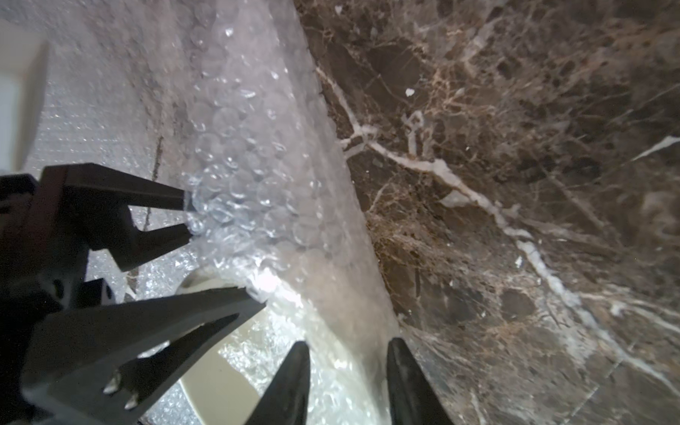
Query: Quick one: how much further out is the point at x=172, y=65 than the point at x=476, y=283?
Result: 4.3 cm
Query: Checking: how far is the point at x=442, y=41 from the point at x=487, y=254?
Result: 9.9 cm
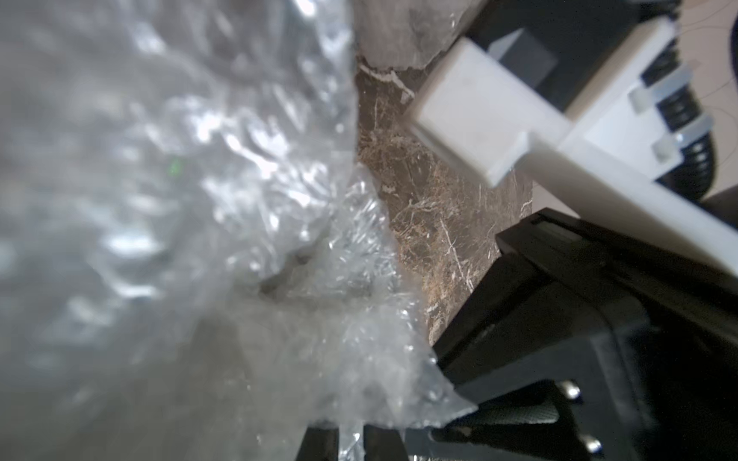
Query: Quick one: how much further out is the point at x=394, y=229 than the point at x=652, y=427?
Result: 12.9 cm
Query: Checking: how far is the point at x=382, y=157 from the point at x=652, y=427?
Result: 16.5 cm
